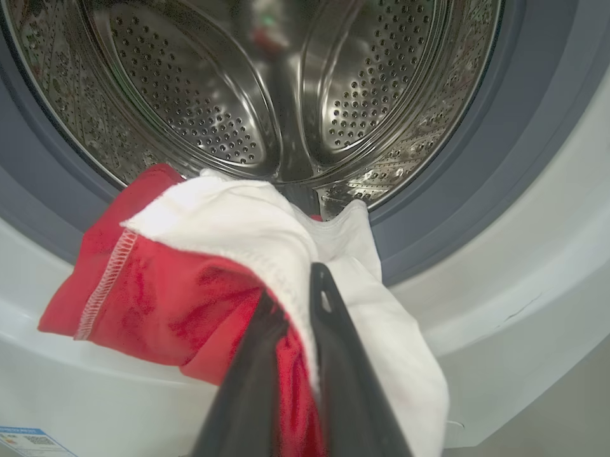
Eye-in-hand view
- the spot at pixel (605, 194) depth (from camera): 18.3 centimetres.
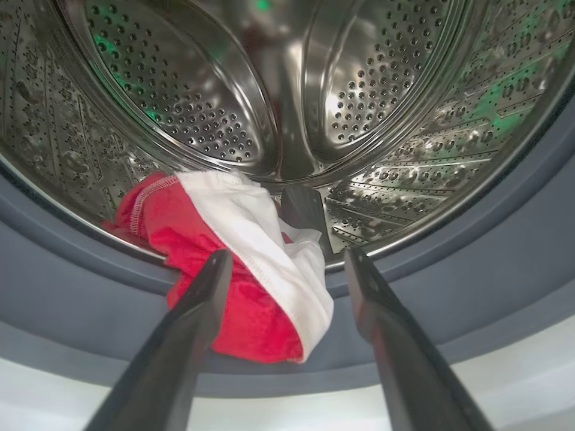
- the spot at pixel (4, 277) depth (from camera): 13.7 centimetres.
